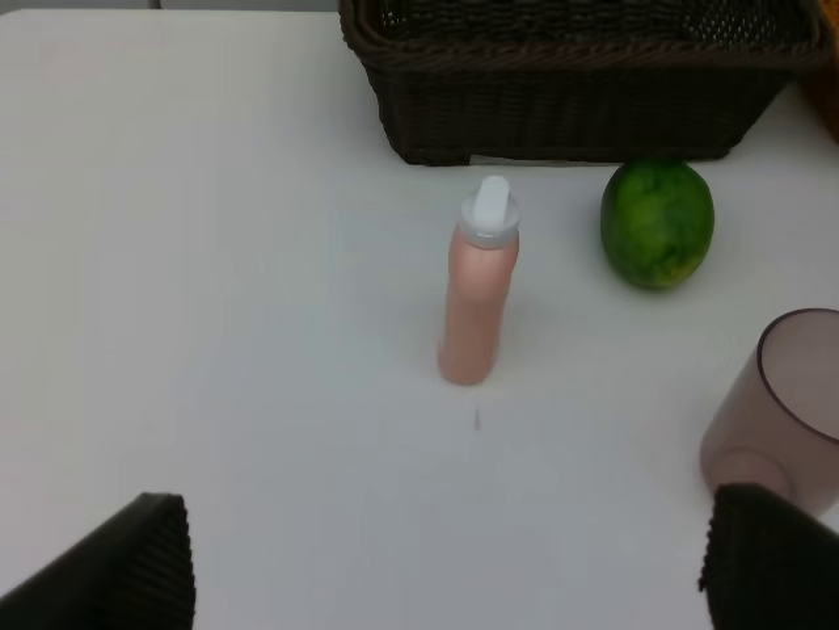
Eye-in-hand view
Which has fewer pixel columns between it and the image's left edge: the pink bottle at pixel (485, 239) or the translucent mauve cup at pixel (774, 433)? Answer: the pink bottle
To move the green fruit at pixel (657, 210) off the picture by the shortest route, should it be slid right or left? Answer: right
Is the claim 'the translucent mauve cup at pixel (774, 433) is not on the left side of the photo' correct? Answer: yes
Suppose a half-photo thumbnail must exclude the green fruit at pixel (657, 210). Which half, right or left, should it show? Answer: left
